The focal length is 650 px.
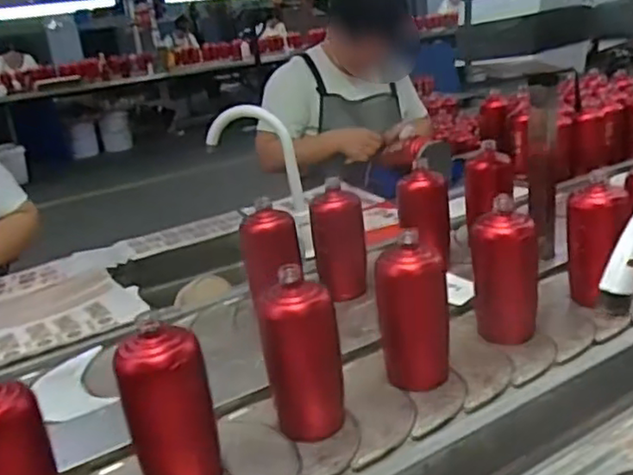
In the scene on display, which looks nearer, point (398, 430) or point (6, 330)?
point (398, 430)

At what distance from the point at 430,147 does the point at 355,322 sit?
69.5 cm

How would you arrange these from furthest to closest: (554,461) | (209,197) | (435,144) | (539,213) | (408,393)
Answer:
(209,197)
(435,144)
(539,213)
(408,393)
(554,461)

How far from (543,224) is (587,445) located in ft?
1.424

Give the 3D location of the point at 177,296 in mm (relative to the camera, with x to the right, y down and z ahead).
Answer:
(-235, 101, 1115)

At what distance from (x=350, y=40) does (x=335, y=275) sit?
41.02 inches

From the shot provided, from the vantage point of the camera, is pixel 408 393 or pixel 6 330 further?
pixel 6 330

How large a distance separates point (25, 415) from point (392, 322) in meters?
0.391

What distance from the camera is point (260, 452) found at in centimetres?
68.4

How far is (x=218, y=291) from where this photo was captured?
114.8cm

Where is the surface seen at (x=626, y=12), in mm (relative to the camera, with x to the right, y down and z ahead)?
(450, -327, 935)

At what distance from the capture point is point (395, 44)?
6.262 feet

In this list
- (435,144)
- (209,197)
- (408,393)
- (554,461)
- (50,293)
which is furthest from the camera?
(209,197)

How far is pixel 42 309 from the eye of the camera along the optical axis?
1.131 metres

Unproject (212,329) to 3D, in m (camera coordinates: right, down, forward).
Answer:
(-0.158, 0.141, 1.004)

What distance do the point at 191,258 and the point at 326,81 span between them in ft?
2.084

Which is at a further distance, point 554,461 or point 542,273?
point 542,273

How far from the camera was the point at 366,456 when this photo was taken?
0.670 metres

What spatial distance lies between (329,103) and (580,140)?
64.2cm

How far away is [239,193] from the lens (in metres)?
1.816

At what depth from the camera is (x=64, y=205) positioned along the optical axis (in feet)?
4.965

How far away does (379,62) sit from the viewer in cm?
188.2

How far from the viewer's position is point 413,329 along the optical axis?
759 mm
